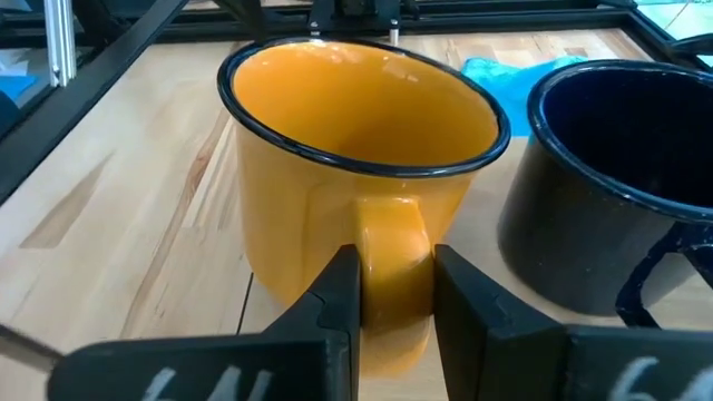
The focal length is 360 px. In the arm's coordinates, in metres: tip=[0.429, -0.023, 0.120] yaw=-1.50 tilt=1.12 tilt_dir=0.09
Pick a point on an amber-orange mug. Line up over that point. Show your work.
Amber-orange mug: at (335, 223)
Where the gripper would land: (398, 262)
Error right in the picture ≈ -0.019 m
Error up in the picture ≈ 0.007 m
Picture right, in the arm's axes = (cos(yaw), sin(yaw)) = (cos(-1.50), sin(-1.50)) = (0.071, -0.997)
Picture up, in the arm's axes = (-sin(yaw), cos(yaw)) = (0.997, 0.071)
Move = error right × picture right + error up × picture up = -0.019 × (0.071, -0.997) + 0.007 × (0.997, 0.071) = (0.006, 0.019) m
Target = tip + move = (0.429, -0.023) + (0.006, 0.019) = (0.435, -0.004) m
Length of the move = √(0.006² + 0.019²) = 0.01992 m
Lined up before moving (within 0.02 m)? 0.01992 < 0.02, so yes
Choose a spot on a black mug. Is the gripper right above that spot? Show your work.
Black mug: at (624, 191)
Where the gripper would land: (398, 262)
Error right in the picture ≈ 0.081 m
Error up in the picture ≈ 0.028 m
Picture right, in the arm's axes = (cos(yaw), sin(yaw)) = (cos(-1.50), sin(-1.50)) = (0.071, -0.997)
Picture up, in the arm's axes = (-sin(yaw), cos(yaw)) = (0.997, 0.071)
Move = error right × picture right + error up × picture up = 0.081 × (0.071, -0.997) + 0.028 × (0.997, 0.071) = (0.034, -0.079) m
Target = tip + move = (0.429, -0.023) + (0.034, -0.079) = (0.463, -0.102) m
Length of the move = √(0.034² + (-0.079)²) = 0.086 m
Lined up (within 0.02 m)? 0.086 ≥ 0.02, so no
